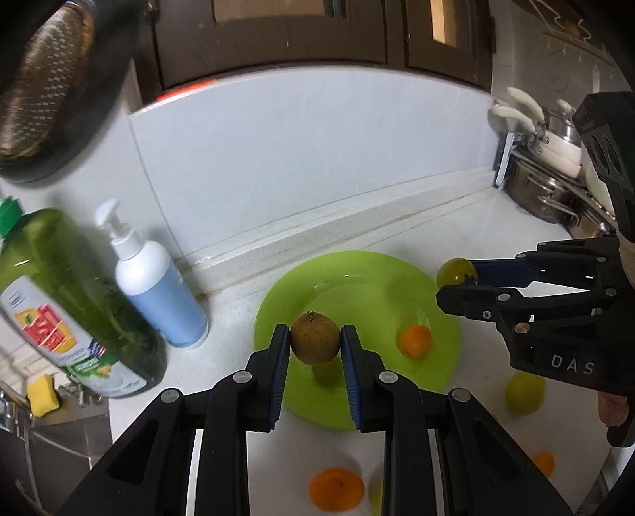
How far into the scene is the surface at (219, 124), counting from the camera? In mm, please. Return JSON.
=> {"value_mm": 203}
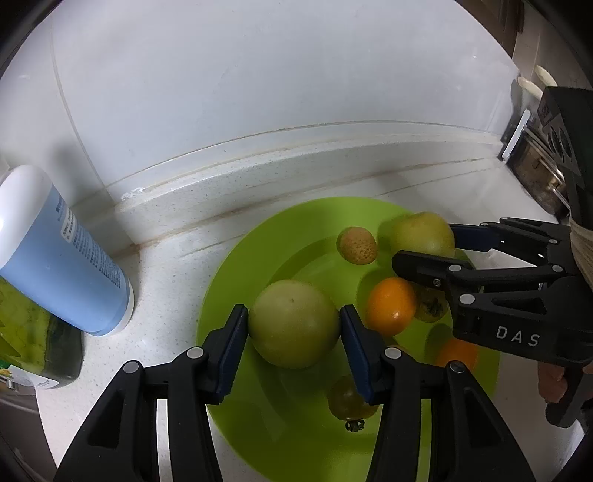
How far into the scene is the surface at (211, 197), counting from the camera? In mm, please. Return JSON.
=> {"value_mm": 175}
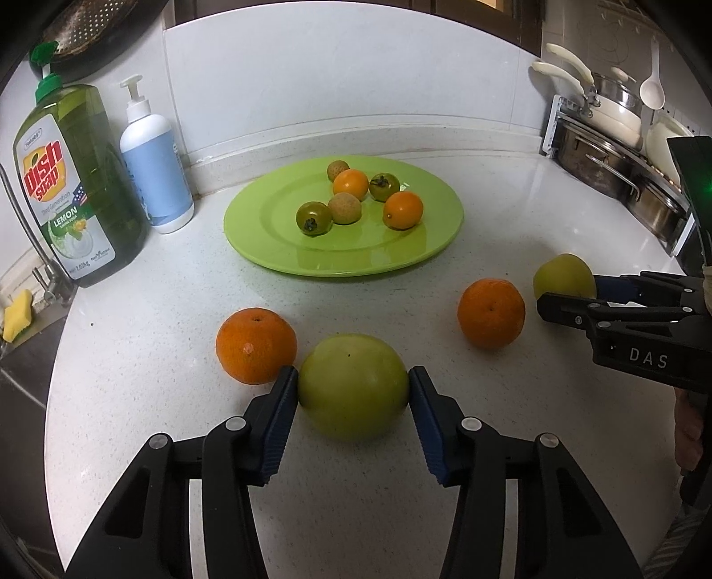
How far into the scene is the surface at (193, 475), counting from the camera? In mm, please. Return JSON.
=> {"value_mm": 59}
